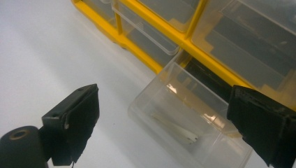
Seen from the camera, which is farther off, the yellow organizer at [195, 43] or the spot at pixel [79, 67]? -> spot at pixel [79, 67]
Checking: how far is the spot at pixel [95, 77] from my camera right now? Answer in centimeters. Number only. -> 27.3
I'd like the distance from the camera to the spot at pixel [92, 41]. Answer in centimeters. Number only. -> 30.2
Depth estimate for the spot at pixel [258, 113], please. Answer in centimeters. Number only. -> 6.9
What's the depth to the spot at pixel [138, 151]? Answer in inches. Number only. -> 9.1
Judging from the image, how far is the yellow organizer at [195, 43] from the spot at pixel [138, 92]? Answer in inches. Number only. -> 5.5
